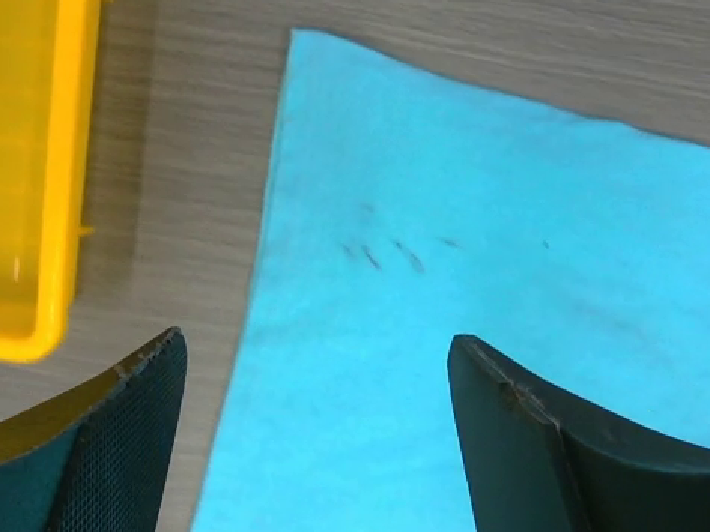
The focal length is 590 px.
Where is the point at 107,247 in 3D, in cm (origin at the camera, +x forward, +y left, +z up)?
(33.6, 14.3, 1.1)

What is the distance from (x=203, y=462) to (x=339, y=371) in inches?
3.99

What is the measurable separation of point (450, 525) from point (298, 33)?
0.32m

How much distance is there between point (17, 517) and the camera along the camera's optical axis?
0.214 feet

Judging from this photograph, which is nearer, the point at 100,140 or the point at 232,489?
the point at 100,140

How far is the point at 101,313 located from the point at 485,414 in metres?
0.28

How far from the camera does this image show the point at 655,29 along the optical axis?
1.146 feet

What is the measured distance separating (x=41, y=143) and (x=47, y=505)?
30.0cm

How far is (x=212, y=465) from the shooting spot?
1.187 ft

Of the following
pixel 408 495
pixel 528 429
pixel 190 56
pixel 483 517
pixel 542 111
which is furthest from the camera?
pixel 408 495

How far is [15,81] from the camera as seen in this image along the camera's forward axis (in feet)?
1.04

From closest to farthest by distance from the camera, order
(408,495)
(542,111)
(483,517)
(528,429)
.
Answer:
(528,429) < (483,517) < (542,111) < (408,495)

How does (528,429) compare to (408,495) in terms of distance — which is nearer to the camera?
(528,429)

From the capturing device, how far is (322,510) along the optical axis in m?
0.37

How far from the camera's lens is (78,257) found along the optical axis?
335mm

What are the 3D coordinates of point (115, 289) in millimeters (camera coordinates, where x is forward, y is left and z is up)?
(340, 140, -14)

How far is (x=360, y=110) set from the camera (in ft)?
1.11

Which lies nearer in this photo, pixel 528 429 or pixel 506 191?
pixel 528 429

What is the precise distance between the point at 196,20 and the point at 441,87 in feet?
0.47

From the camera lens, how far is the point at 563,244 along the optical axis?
36.3 centimetres

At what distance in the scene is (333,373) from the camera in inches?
14.19

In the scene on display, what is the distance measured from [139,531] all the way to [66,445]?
1.56 inches

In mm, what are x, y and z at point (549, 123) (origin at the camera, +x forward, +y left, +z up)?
(351, -114, 84)
